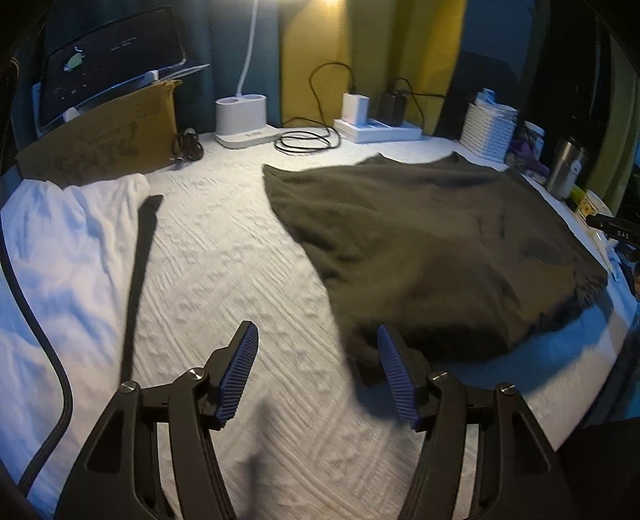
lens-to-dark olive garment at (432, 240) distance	0.150 m
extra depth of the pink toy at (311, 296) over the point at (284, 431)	No pink toy visible
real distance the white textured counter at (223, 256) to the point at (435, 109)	0.538 m
